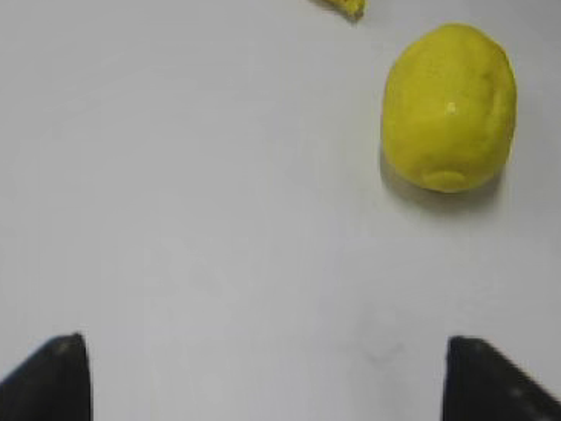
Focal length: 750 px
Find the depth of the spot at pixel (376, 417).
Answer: Around 344 mm.
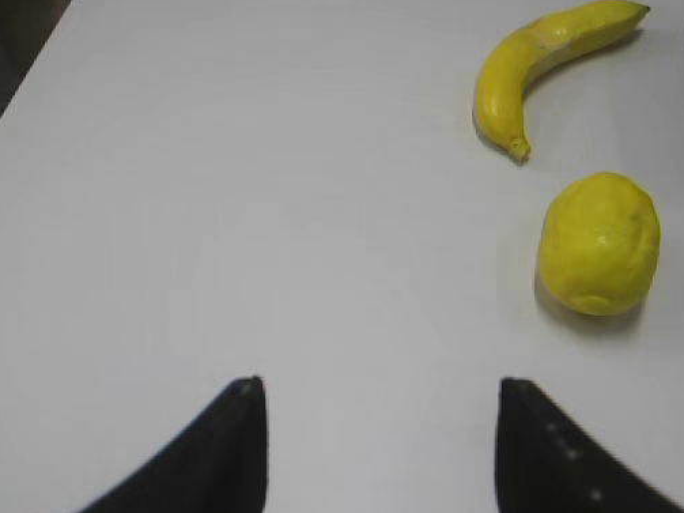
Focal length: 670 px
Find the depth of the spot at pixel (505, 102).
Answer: Around 480 mm.
